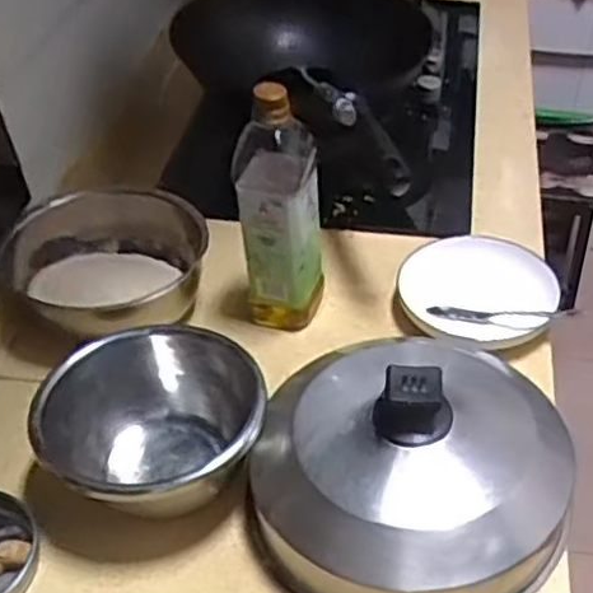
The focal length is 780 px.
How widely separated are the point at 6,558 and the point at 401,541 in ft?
1.122

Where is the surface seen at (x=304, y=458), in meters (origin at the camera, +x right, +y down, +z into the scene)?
(0.007, 0.135, 0.640)

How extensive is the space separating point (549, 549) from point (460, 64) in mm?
1860

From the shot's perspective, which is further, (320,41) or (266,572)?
(320,41)

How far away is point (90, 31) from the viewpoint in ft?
4.080

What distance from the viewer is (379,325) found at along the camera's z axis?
0.912 meters

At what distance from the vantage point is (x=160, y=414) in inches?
30.80

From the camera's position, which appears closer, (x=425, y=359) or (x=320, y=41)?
(x=425, y=359)

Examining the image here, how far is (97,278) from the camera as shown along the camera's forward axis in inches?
37.12

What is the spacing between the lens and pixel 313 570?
59.2 cm

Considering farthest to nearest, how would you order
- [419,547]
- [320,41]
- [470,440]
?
[320,41] > [470,440] > [419,547]

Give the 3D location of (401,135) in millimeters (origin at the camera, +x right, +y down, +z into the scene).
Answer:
(181, -263, 1347)

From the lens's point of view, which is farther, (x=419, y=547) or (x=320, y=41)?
(x=320, y=41)

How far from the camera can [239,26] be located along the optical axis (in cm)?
116.6

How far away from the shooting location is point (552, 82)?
209.0cm

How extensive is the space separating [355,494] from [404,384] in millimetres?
97

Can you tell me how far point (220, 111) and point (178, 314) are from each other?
1.173 ft

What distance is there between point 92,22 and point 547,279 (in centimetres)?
75.5

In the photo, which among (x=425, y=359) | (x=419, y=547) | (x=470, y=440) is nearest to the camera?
(x=419, y=547)

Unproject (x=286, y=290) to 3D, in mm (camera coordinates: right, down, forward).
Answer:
(-7, -3, 855)

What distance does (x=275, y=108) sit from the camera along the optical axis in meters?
0.765

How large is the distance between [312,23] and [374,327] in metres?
0.527

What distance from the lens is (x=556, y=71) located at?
206.9cm
